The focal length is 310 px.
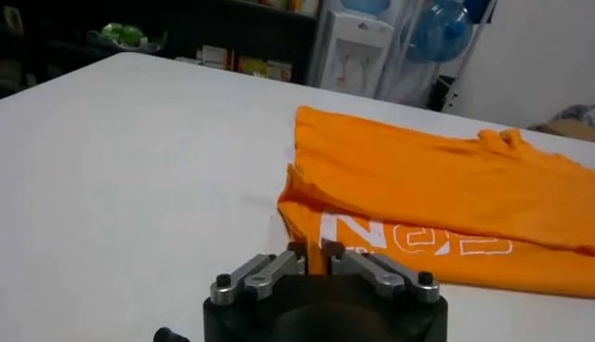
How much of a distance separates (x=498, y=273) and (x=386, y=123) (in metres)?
0.324

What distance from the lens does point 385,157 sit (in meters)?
0.410

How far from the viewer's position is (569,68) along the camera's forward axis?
1946 millimetres

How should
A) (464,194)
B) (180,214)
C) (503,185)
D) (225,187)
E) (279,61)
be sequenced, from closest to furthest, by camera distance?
(180,214), (225,187), (464,194), (503,185), (279,61)

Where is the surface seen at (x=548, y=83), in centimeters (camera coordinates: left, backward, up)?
(-163.5, -199.3, 59.8)

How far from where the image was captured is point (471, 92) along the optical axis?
202.2cm

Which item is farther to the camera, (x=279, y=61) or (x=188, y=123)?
(x=279, y=61)

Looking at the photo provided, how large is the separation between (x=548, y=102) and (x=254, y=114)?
241.5cm

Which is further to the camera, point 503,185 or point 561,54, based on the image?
point 561,54

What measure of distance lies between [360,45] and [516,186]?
4.175ft

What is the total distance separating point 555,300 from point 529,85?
2290 millimetres

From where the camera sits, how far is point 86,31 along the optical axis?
5.484ft

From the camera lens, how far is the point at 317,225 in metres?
0.269

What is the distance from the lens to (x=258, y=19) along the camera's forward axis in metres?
1.751

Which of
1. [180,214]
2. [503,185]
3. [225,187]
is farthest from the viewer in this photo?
[503,185]

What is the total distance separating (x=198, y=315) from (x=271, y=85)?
0.480m

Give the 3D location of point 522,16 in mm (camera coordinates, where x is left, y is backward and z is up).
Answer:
(-1312, -1788, 931)

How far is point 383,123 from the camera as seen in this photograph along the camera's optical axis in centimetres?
49.3

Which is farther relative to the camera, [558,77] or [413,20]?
[558,77]

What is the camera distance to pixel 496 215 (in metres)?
0.337

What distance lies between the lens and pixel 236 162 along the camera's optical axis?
0.334 m

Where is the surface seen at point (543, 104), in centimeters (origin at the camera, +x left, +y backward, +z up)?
(-166.4, -206.8, 47.4)

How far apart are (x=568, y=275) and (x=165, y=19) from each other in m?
2.037
